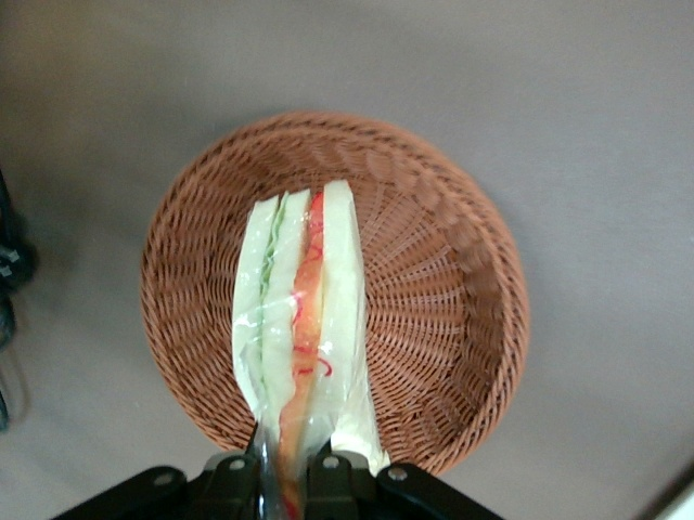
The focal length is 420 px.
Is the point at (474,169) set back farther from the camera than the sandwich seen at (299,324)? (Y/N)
Y.
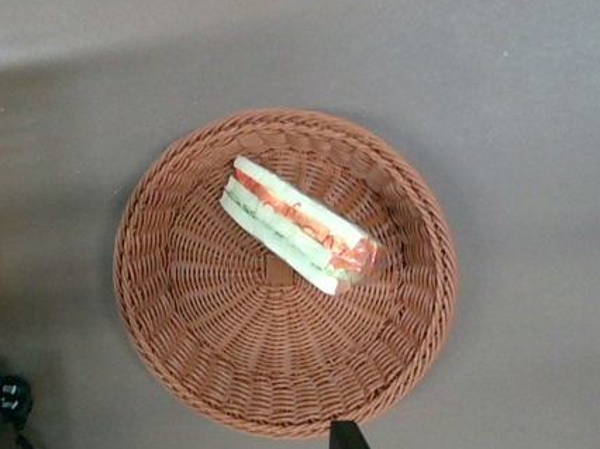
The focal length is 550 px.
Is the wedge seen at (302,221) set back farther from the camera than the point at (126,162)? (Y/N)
N.
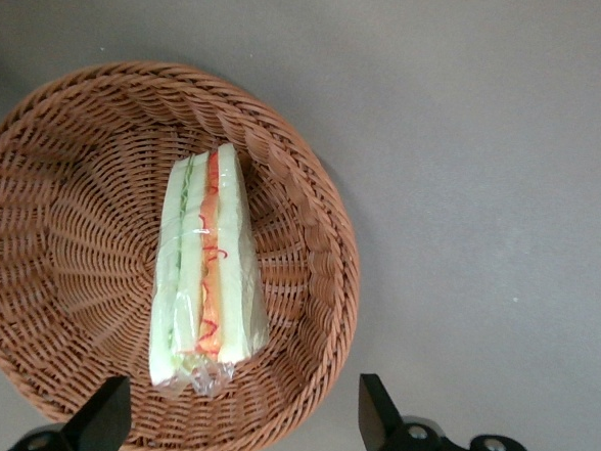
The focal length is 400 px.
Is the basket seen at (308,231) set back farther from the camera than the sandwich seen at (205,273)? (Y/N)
Y.
